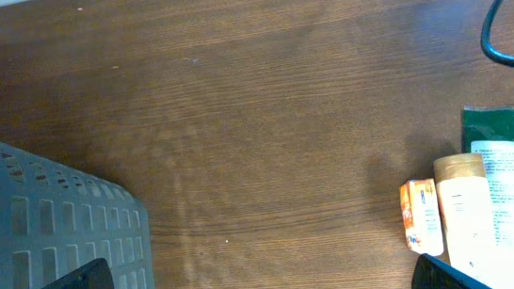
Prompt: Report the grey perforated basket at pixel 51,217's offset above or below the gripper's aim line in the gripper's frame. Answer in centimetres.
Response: Down 6.0 centimetres

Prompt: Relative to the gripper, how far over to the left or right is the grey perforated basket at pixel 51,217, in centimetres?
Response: Left 15.6 centimetres

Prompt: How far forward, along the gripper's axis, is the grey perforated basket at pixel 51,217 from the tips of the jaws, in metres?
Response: 0.112 metres

